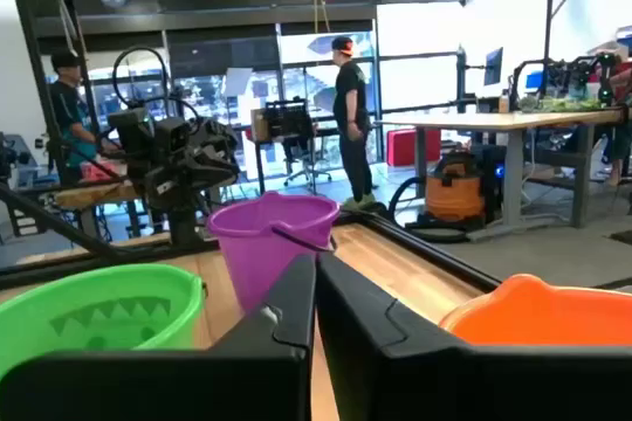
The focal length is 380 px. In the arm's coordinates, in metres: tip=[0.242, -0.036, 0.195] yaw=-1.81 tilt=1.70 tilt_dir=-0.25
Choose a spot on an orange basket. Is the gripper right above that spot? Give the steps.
Orange basket: pixel (568, 328)
Where the gripper would land: below the picture
Gap right in the picture ≈ 0.151 m
Gap up in the picture ≈ 0.105 m
Picture right, in the arm's axes = (cos(yaw), sin(yaw)) = (cos(-1.81), sin(-1.81)) = (-0.237, -0.972)
Picture up, in the arm's axes = (-sin(yaw), cos(yaw)) = (0.972, -0.237)
Move = gap right * picture right + gap up * picture up = 0.151 * (-0.237, -0.972) + 0.105 * (0.972, -0.237) = (0.066, -0.172) m
Target = tip + move = (0.242, -0.036) + (0.066, -0.172) = (0.308, -0.208) m
Distance to move = sqrt(0.066^2 + (-0.172)^2) = 0.184 m
Lined up (within 0.02 m)? 0.184 >= 0.02, so no
